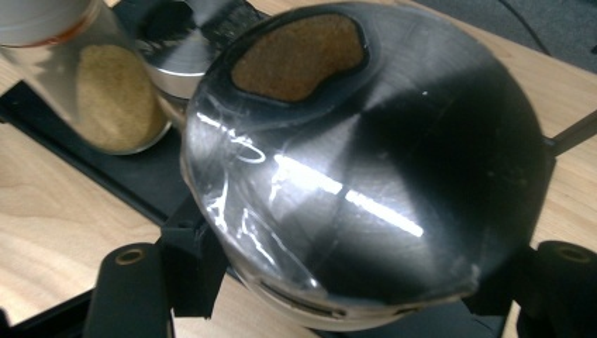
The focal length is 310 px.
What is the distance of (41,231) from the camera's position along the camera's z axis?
8.79 inches

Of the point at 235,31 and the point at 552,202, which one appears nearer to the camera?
the point at 235,31

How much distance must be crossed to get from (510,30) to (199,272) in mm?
1778

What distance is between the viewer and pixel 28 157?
248mm

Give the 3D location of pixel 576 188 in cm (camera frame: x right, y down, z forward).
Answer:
(22.4, 1.5, 24.4)

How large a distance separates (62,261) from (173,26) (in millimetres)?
188

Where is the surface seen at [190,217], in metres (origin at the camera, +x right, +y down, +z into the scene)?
(-0.027, 0.012, 0.078)

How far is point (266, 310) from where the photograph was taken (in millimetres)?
205

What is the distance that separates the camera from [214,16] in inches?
5.50

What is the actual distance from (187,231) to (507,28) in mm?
1775

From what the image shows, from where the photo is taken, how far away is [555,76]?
11.35 inches

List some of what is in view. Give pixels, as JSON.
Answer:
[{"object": "shiny dark lid", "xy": [366, 154]}]

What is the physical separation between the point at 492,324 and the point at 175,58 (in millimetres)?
241

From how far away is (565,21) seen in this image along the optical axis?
55.53 inches

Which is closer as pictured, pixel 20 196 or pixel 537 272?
pixel 537 272

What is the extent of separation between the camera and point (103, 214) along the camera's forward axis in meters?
0.229

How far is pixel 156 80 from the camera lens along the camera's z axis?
138mm
